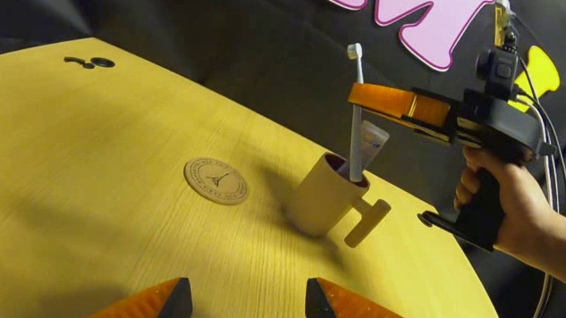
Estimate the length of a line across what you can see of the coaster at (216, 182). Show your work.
True size: about 9.2 cm
Edge pixels: (185, 165), (246, 196)
Size in pixels = sqrt((246 - 185)^2 + (196 - 165)^2) = 68 px
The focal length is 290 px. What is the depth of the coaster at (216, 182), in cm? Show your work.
Distance from the camera = focal length * true size / size in pixels = 290 * 9.2 / 68 = 39.2 cm
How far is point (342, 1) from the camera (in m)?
0.463
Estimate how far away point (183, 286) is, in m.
0.137
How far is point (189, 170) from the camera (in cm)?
35.3
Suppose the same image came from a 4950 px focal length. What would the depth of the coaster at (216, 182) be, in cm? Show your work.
Distance from the camera = focal length * true size / size in pixels = 4950 * 9.2 / 68 = 669.7 cm
